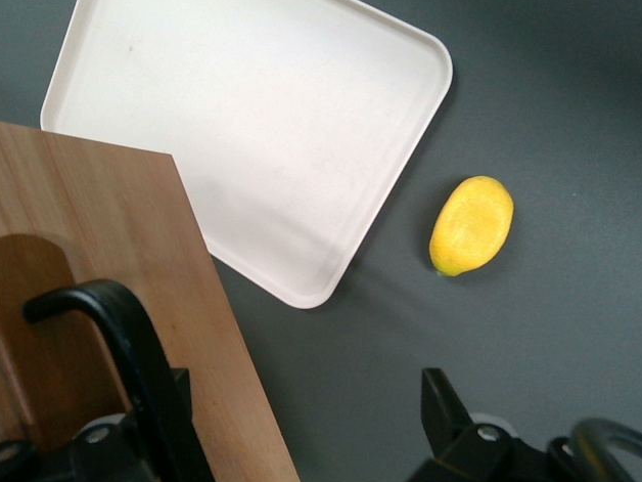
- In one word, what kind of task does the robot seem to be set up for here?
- Manipulation
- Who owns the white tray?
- I can't tell who owns the tray from the photo.
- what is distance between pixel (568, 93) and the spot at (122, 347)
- 14 in
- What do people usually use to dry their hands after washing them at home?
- A towel
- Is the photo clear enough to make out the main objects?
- Yes, the main objects are clear enough to make out, with soft shadows around them.
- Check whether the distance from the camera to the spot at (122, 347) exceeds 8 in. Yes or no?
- No
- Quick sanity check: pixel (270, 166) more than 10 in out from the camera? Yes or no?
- Yes
